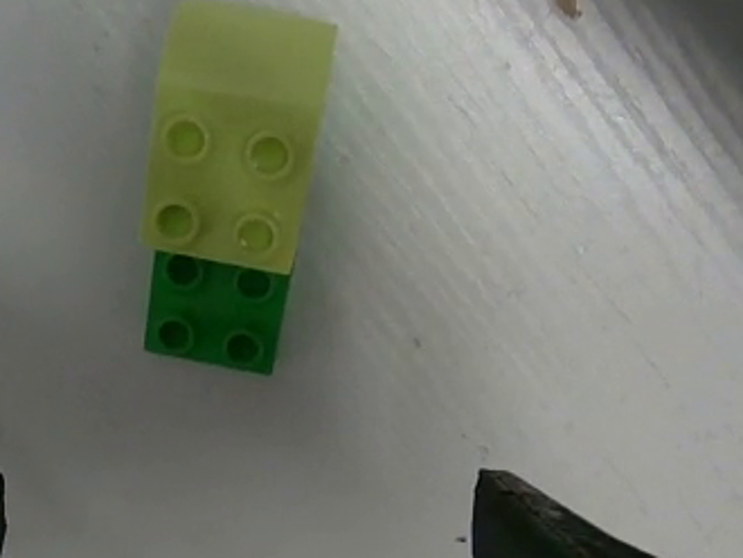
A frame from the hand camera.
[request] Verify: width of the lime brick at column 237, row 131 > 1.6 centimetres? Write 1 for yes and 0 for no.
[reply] 1
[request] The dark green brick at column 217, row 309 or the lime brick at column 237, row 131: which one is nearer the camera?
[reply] the lime brick
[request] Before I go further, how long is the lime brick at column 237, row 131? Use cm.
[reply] about 5.1 centimetres
